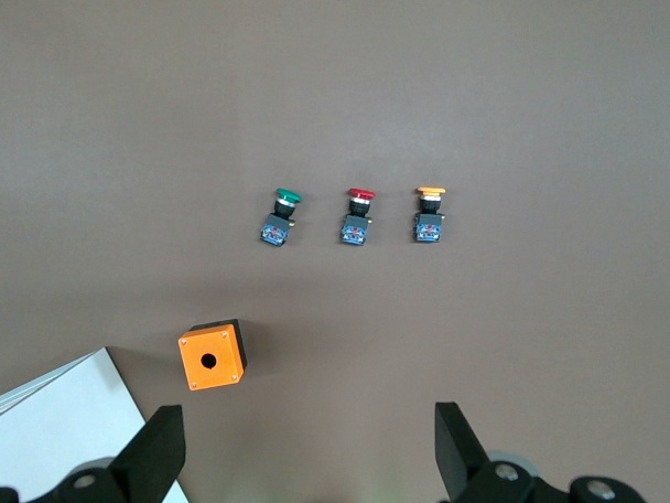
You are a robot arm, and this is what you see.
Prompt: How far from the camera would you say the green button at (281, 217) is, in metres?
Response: I'd say 0.621 m.

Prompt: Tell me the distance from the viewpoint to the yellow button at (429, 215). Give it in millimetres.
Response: Its depth is about 613 mm.

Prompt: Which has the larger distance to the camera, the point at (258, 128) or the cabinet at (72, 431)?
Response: The point at (258, 128), by depth.

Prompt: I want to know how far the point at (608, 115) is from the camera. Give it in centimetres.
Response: Approximately 61.8 cm.

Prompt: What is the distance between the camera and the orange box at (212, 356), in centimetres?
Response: Looks like 60.9 cm.

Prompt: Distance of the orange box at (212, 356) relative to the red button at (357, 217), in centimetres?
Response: They're about 28.8 cm apart.

